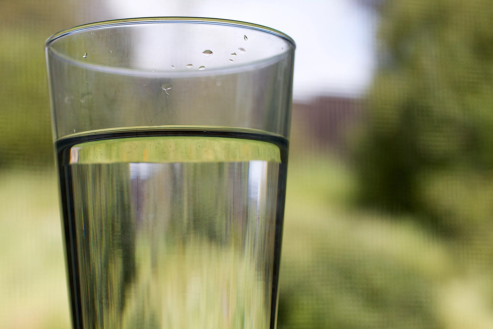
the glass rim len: 3.0 in
